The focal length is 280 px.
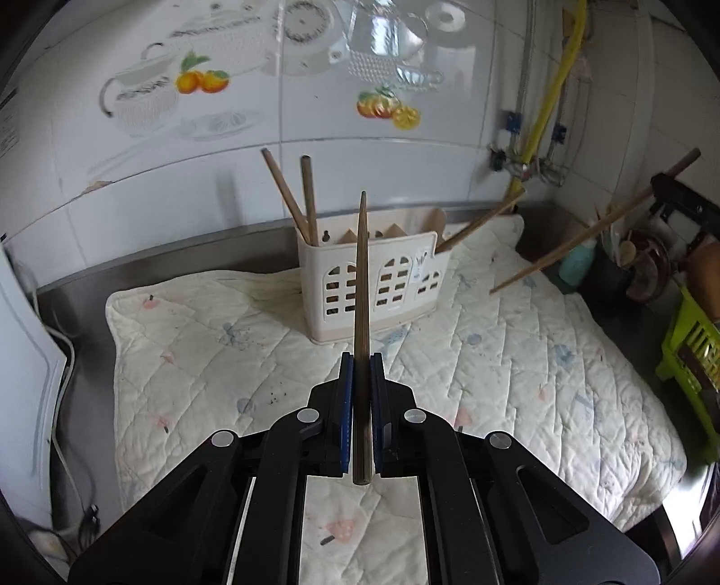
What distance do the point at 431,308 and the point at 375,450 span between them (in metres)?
0.352

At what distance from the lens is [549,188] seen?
544 mm

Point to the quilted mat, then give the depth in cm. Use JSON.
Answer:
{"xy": [202, 341], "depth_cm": 32.6}

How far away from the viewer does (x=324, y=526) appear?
0.180 meters

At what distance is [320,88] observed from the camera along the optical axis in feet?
0.892

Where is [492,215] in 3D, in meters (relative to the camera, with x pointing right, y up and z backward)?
(0.161, 0.094, -0.309)

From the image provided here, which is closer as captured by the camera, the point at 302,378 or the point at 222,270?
the point at 302,378

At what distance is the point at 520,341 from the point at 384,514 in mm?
307

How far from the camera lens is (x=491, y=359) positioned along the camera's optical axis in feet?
1.117

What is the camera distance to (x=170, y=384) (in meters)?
0.270

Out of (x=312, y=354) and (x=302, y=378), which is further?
(x=312, y=354)

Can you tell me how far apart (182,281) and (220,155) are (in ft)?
0.565

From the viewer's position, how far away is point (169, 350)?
1.006ft

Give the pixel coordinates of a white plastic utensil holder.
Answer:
(375,285)

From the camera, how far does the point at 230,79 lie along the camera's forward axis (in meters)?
0.221

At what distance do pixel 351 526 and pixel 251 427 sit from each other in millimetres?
144

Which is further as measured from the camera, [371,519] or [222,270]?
[222,270]

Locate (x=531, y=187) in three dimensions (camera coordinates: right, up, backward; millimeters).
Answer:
(384, 236, -517)

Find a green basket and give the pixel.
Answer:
(693,341)

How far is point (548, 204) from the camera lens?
0.563 m
